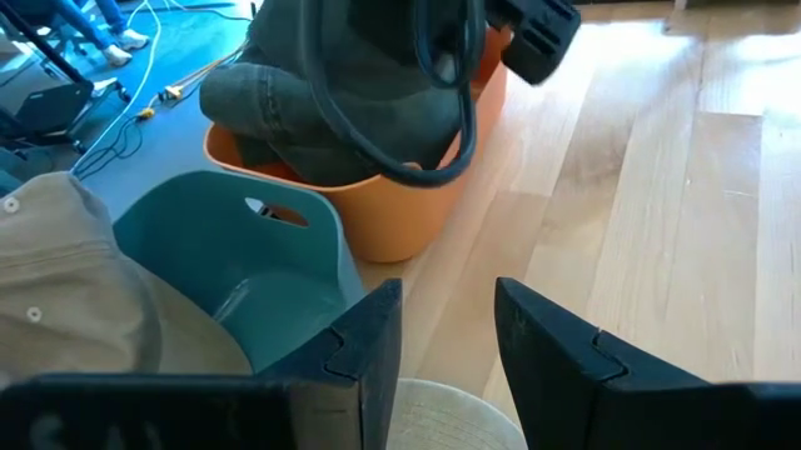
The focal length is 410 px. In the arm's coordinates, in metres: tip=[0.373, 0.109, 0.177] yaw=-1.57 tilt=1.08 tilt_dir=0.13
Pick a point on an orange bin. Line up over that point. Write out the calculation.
Orange bin: at (393, 214)
Where the gripper would land: (486, 439)
Error right in the picture ≈ -0.046 m
Error up in the picture ≈ 0.143 m
Picture right, in the arm's axes = (cos(yaw), sin(yaw)) = (cos(-1.57), sin(-1.57)) = (0.001, -1.000)
Picture up, in the arm's axes = (-sin(yaw), cos(yaw)) = (1.000, 0.001)
Move = error right × picture right + error up × picture up = -0.046 × (0.001, -1.000) + 0.143 × (1.000, 0.001) = (0.143, 0.046) m
New position = tip + move = (0.373, 0.109) + (0.143, 0.046) = (0.516, 0.155) m
Length of the move = √(0.143² + 0.046²) = 0.150 m
Already lined up (within 0.02 m)? 0.150 ≥ 0.02, so no
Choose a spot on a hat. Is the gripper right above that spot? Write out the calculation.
Hat: at (95, 319)
Where the gripper would land: (486, 439)
Error right in the picture ≈ -0.202 m
Error up in the picture ≈ 0.050 m
Picture right, in the arm's axes = (cos(yaw), sin(yaw)) = (cos(-1.57), sin(-1.57)) = (0.001, -1.000)
Picture up, in the arm's axes = (-sin(yaw), cos(yaw)) = (1.000, 0.001)
Move = error right × picture right + error up × picture up = -0.202 × (0.001, -1.000) + 0.050 × (1.000, 0.001) = (0.050, 0.202) m
New position = tip + move = (0.373, 0.109) + (0.050, 0.202) = (0.423, 0.311) m
Length of the move = √(0.050² + 0.202²) = 0.208 m
Lined up (within 0.02 m)? 0.208 ≥ 0.02, so no
